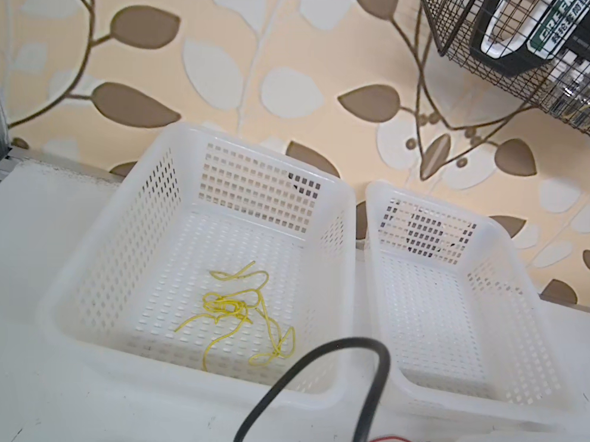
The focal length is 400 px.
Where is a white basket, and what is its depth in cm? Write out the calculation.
Position in the image: (126, 258)
Endpoints: (98, 221), (352, 312)
Span in pixels = √((352 - 98)² + (312 - 221)²) = 270 px
Real span ≈ 26.3 cm
Distance from the camera = focal length · real span / span in pixels = 400 · 26.3 / 270 = 39.0 cm
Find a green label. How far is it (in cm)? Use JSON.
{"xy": [567, 26], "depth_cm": 35.3}
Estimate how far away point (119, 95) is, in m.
0.524
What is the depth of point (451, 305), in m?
0.658
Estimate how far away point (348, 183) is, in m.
0.629
